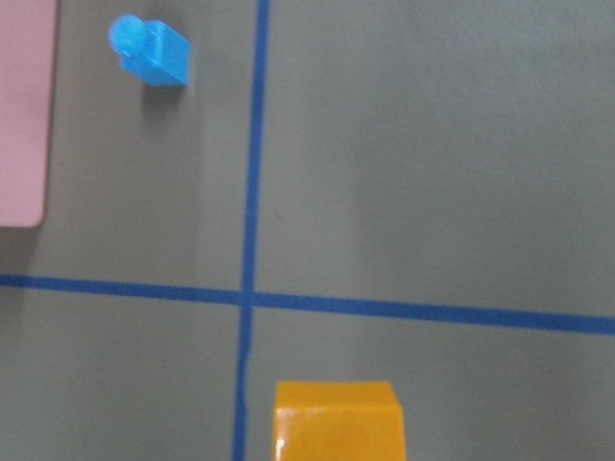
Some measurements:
**Compared with the point at <532, 82>, is the point at <34, 100> closer to the camera?**
No

**Compared with the point at <74, 203>, is the point at <296, 281> closer to the camera?**
Yes

**Compared with the point at <131, 103>, is the point at <449, 457> closer to the camera?**
Yes

**Along the viewing direction, how far away is the point at <30, 126>? Report lengths in centimetres. Number only.**
43.0

**How far is it from the point at <30, 126> over to the point at <34, 100>? Report lengths in centimetres. Number only.**
2.1

**Distance, the point at <296, 281> to the point at <131, 103>? Report lengths in centimetres. Number only.**
19.2

